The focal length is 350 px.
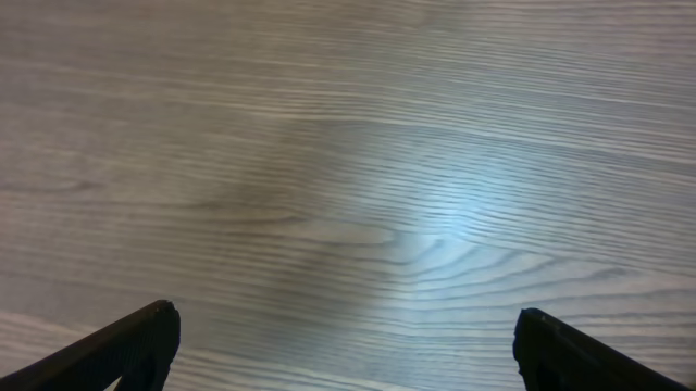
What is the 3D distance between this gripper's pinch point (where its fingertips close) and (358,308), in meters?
0.201

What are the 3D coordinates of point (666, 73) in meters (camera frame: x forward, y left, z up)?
(0.288, -0.261, 0.101)

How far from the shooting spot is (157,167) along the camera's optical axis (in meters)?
0.301

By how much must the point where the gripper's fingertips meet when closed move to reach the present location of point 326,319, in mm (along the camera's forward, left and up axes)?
(193, 17, -67)

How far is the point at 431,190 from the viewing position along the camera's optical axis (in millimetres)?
290

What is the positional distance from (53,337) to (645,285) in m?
0.491

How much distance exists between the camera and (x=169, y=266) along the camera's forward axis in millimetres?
296

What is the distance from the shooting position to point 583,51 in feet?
0.958

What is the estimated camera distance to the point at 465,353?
283mm

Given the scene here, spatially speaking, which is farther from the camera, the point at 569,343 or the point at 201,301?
the point at 201,301

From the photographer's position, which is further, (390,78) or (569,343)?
(390,78)

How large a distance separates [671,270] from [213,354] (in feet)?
1.236

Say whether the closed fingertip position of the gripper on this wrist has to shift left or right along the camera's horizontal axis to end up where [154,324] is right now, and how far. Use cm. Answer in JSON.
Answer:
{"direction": "left", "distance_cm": 4.5}

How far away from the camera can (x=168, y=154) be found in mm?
302

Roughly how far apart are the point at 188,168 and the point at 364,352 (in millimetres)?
212

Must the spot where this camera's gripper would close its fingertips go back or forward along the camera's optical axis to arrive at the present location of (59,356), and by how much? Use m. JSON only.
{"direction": "back", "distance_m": 0.033}

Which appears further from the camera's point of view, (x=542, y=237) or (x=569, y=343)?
(x=542, y=237)

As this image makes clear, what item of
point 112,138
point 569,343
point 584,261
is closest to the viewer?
point 569,343

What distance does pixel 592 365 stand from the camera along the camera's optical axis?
67 mm

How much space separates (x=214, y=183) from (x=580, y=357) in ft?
0.925

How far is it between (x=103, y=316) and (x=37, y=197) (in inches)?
4.73

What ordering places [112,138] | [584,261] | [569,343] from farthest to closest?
[112,138]
[584,261]
[569,343]

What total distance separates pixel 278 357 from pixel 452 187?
0.200 meters

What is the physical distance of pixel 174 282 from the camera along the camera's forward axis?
0.968ft

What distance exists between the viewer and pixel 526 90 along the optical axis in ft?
0.958

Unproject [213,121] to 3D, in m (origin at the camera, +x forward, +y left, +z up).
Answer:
(0.301, 0.116, 0.064)

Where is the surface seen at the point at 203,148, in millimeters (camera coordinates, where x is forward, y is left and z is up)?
(300, 124, 41)
